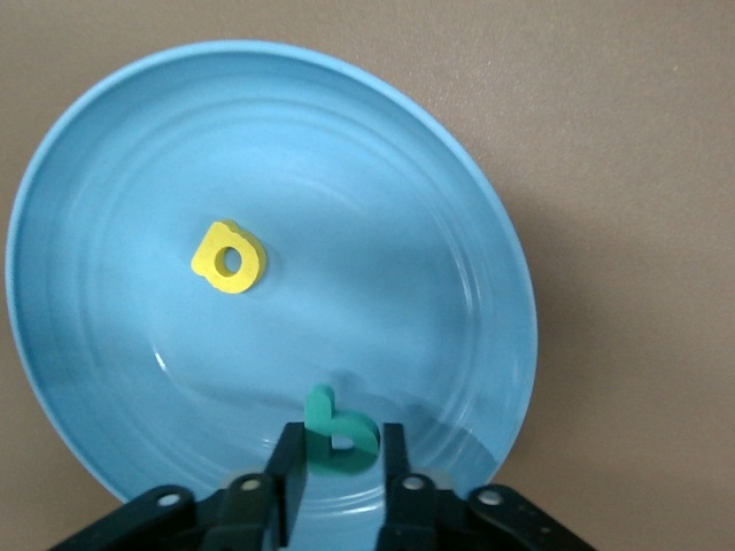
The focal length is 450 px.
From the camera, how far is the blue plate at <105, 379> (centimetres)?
18.7 centimetres
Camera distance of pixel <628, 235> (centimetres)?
15.4 centimetres
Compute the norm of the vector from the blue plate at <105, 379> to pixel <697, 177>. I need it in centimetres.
23.8 centimetres
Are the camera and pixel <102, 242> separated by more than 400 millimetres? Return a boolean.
false
